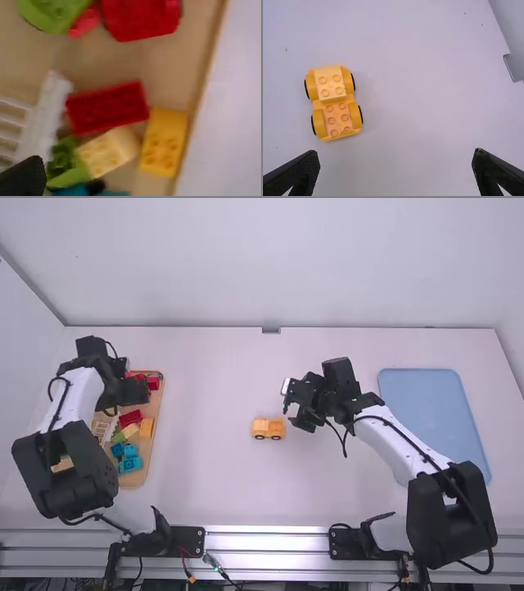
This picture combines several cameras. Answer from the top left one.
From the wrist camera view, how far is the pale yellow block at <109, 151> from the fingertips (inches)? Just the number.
4
